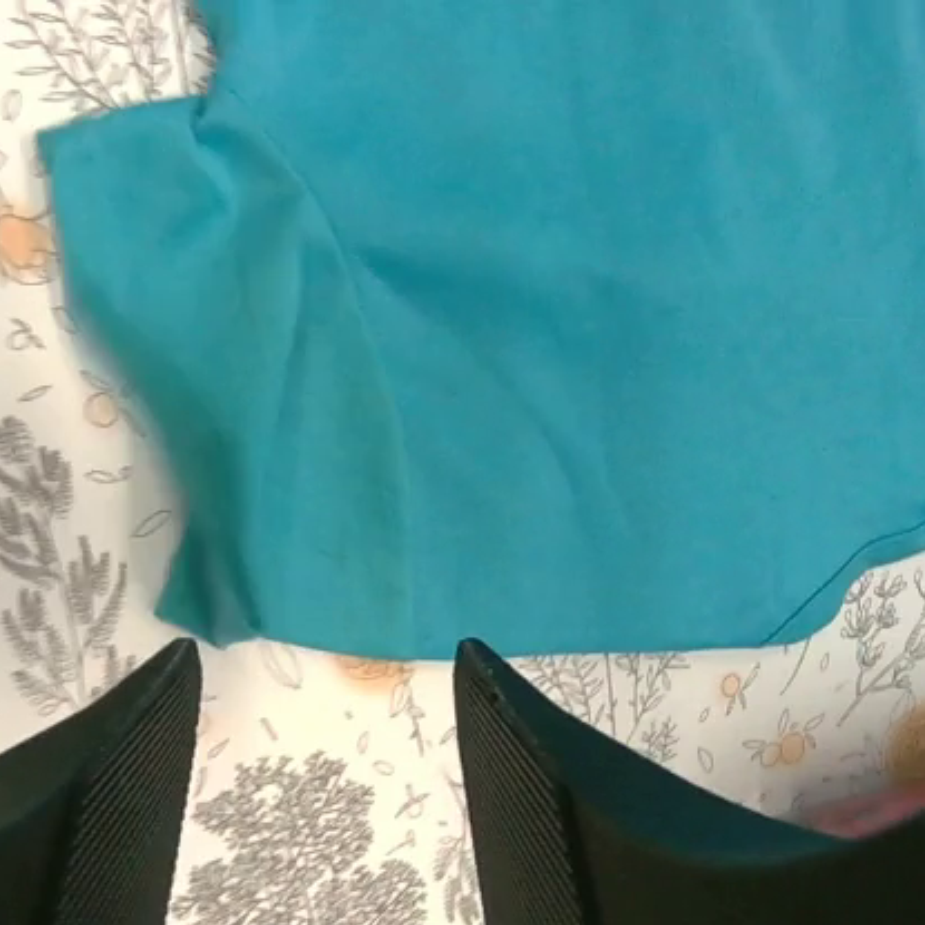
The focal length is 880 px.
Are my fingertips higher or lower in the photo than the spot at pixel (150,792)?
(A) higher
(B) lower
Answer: A
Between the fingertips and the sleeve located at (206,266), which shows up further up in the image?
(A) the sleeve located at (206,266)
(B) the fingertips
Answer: A
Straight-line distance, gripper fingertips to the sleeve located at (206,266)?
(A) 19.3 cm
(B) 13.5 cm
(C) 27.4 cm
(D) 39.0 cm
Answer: B
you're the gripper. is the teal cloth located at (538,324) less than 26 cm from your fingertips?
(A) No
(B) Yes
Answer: B
